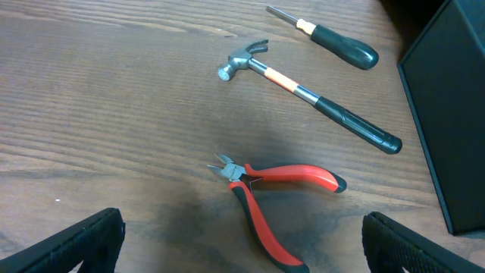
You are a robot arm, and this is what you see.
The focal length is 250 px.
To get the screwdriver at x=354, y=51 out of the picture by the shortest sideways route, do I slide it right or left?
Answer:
right
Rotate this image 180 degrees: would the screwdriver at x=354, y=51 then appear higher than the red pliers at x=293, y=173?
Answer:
no
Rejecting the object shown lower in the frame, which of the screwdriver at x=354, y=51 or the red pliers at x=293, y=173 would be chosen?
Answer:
the screwdriver
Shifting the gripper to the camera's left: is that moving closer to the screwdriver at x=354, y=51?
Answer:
no
